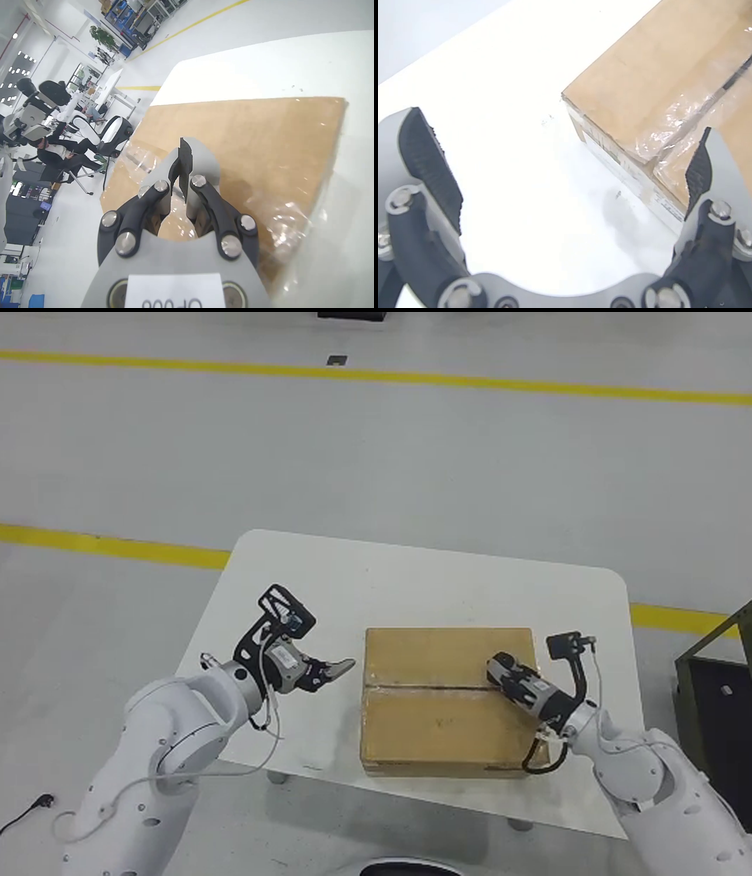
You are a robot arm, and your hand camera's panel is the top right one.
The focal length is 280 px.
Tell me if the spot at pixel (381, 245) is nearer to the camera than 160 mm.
Yes
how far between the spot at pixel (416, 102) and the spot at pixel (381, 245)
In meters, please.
0.512 m
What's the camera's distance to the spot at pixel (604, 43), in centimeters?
48.8 cm
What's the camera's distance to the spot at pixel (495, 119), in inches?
19.0 in
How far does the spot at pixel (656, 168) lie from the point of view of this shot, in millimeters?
257 mm
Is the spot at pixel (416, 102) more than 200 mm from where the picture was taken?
Yes
